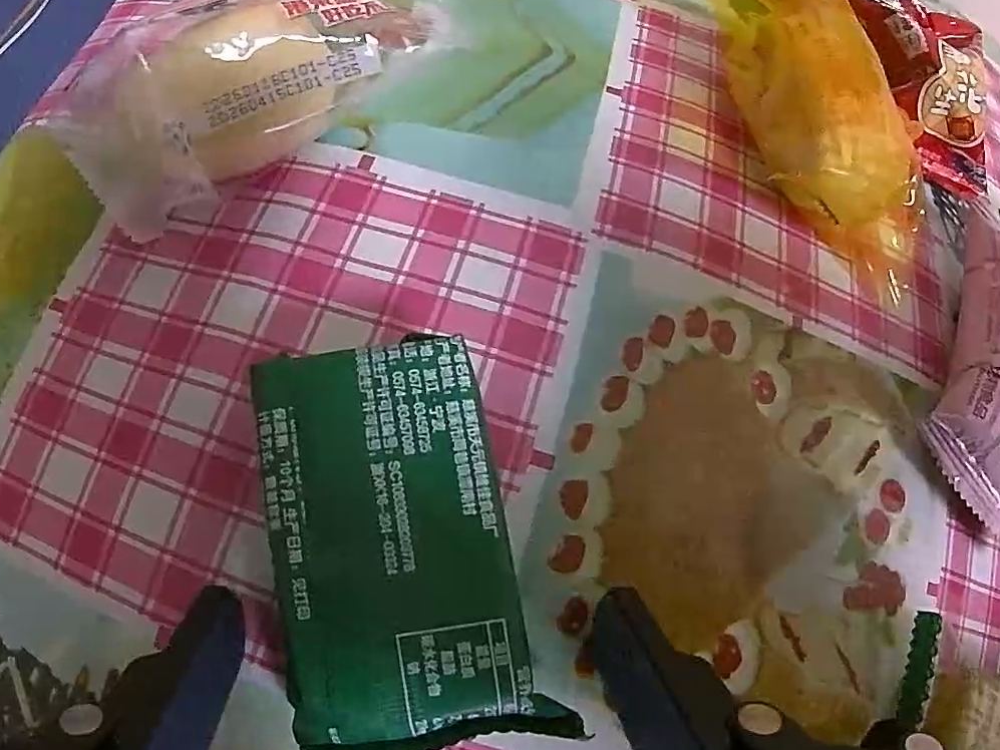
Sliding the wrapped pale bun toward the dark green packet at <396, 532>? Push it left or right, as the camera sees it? Right.
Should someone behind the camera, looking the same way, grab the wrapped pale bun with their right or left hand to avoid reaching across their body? Left.
